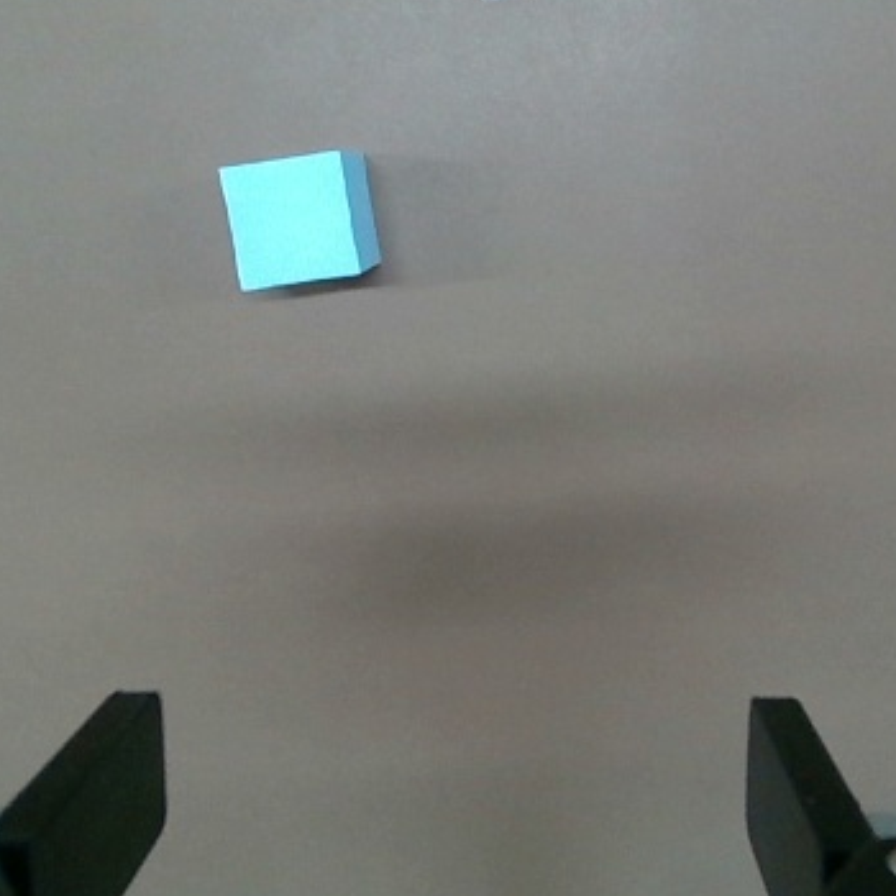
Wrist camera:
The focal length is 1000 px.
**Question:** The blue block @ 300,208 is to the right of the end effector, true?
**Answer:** No

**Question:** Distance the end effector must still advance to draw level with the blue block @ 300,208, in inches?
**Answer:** 12.8 inches

